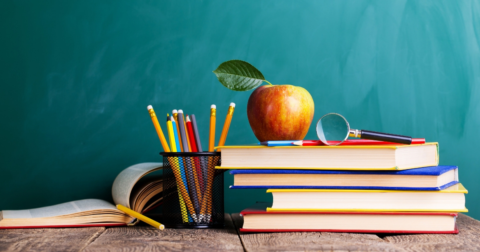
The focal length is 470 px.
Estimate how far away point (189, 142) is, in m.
0.622
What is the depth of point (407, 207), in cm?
53.6
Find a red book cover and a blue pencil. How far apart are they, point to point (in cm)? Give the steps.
Red book cover: at (263, 209), depth ≈ 56.1 cm
Blue pencil: at (181, 162), depth ≈ 59.9 cm
Gap across the image ≈ 11.5 cm
Depth gap = 59.9 - 56.1 = 3.8 cm
Total distance = √(gap across the image² + depth gap²) = √(11.5² + 3.8²) = 12.1 cm
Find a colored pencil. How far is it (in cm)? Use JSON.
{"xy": [355, 142], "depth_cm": 56.1}
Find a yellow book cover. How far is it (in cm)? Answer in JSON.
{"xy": [331, 157], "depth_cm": 54.4}
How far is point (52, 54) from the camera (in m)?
0.781
